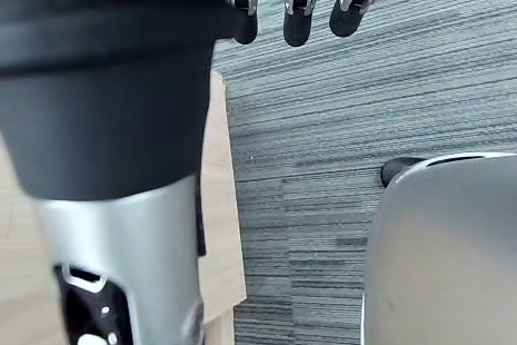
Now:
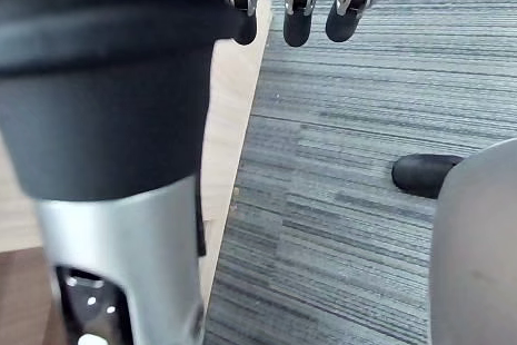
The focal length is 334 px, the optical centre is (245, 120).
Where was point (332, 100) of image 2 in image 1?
[304, 149]
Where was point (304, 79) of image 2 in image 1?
[272, 135]
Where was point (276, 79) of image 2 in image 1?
[247, 142]
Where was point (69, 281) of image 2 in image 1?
on the gripper
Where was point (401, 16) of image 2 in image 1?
[343, 59]
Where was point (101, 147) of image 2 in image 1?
on the gripper
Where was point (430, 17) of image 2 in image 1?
[368, 53]
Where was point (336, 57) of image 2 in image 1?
[296, 108]
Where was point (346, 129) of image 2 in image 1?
[325, 173]
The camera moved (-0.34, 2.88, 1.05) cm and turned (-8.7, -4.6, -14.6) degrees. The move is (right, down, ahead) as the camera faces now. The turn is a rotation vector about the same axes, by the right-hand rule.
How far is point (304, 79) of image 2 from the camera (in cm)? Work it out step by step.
Same point in image 1: (272, 135)
Lens distortion: small
With the camera's turn undone = (272, 135) rotated by (8.7, 4.6, 14.6) degrees = (301, 94)
Disparity in y = 94 - 79 = 15 px
Pixels from centre = 94 - 120 = -26 px
Depth = (focal length * move down - pixels from centre * move ahead) / disparity = (334 * 2.88 - (-26) * 1.05) / 15 = (961.92 - (-27.3)) / 15 = 989.22 / 15 = 65.9 cm
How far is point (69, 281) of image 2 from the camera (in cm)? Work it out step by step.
Same point in image 1: it moves with the camera, so can't triangulate
Depth by eye ~ 5.9 cm
